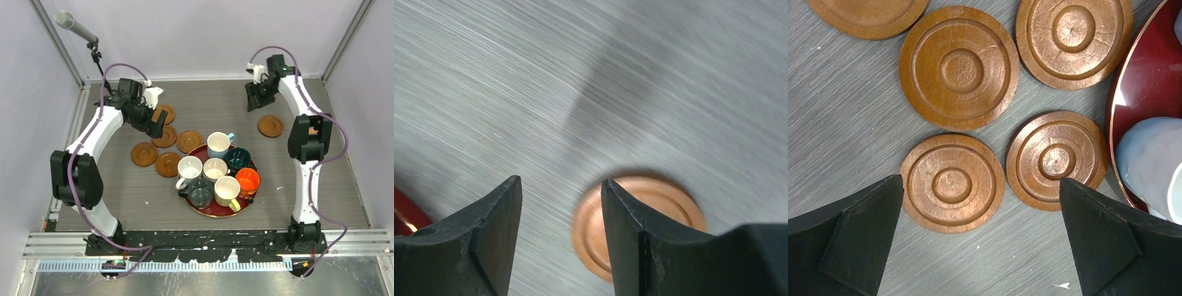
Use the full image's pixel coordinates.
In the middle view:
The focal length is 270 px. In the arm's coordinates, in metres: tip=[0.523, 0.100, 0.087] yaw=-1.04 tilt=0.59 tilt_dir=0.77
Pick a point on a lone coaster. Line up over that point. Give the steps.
Lone coaster: at (671, 201)
Going straight down, the gripper lands at: (575, 148)
Offset right in the image: about 0.076 m
Offset up in the image: about -0.038 m
Image right, in the arm's axes = (cos(yaw), sin(yaw)) = (cos(-1.04), sin(-1.04)) = (0.506, -0.862)
Image up, in the arm's axes = (-sin(yaw), cos(yaw)) = (0.862, 0.506)
Move = offset right * image right + offset up * image up = 0.076 * (0.506, -0.862) + (-0.038) * (0.862, 0.506) = (0.006, -0.085) m
Goal = tip + move = (0.523, 0.100) + (0.006, -0.085) = (0.529, 0.015) m
Length of the move = sqrt(0.006^2 + (-0.085)^2) = 0.085 m
Already lined up (within 0.02 m)? 0.085 >= 0.02, so no
